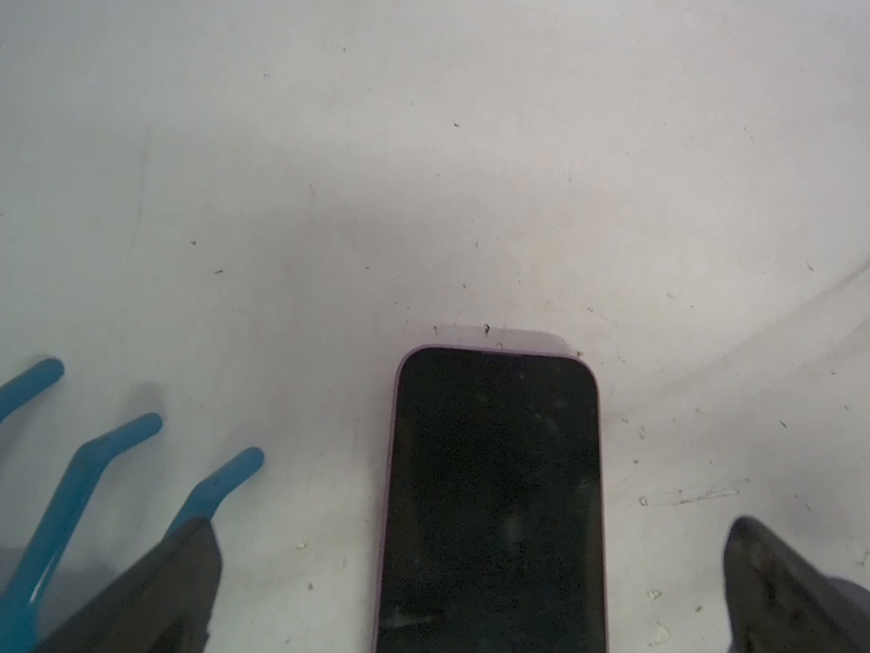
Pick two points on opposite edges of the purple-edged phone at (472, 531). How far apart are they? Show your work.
Real size ≈ 6.9 cm
Edge pixels: (386, 531), (601, 531)
Size in pixels = 601 - 386 = 215 px
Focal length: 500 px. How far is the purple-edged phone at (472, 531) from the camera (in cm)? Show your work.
Distance from the camera = focal length * real size / size in pixels = 500 * 6.9 / 215 = 16.0 cm
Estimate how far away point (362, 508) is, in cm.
16.1
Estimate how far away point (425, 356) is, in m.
0.170
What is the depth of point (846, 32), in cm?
28.3
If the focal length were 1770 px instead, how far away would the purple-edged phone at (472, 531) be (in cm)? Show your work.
Distance from the camera = focal length * real size / size in pixels = 1770 * 6.9 / 215 = 56.8 cm
